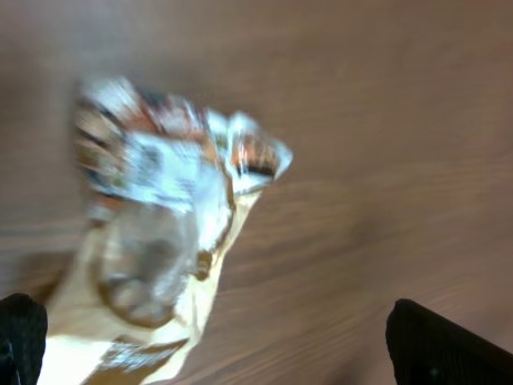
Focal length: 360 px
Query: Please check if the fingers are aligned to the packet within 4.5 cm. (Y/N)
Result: Y
